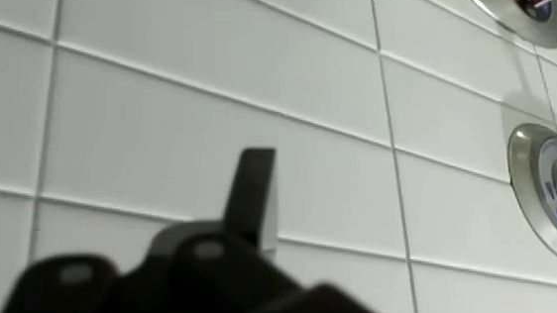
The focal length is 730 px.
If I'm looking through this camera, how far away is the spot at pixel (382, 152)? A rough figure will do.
46 cm, roughly.

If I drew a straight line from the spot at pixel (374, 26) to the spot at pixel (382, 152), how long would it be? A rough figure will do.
I get 10 cm.

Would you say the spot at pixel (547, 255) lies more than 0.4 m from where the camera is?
yes

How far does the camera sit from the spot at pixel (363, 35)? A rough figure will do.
50 cm.

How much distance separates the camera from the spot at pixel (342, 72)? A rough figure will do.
It's roughly 47 cm from the lens.

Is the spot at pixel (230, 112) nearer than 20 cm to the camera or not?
no

